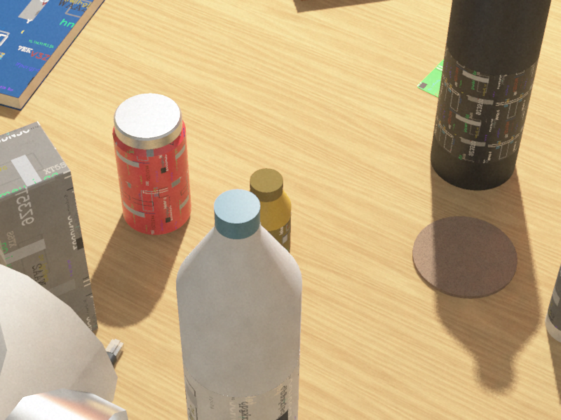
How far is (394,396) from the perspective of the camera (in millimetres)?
1048

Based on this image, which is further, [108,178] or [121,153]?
[108,178]

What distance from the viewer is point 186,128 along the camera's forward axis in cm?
127.2

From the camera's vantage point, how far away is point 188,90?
131.2cm

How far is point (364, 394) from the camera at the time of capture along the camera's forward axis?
1.05m

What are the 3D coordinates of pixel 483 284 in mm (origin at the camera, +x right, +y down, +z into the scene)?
(191, 70, 1128)

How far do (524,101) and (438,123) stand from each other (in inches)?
3.57

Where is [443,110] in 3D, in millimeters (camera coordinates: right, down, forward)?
(159, -97, 1170)

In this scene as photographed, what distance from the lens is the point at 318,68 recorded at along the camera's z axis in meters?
1.34

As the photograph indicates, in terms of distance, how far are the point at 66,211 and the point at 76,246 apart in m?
0.05

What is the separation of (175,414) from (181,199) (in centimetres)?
21.7

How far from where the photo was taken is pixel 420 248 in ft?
3.79

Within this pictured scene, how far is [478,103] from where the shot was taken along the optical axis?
112.8 cm

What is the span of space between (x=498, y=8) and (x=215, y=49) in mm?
410

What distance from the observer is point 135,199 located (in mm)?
1131

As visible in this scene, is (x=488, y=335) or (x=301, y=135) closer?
(x=488, y=335)

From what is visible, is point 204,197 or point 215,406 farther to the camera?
point 204,197
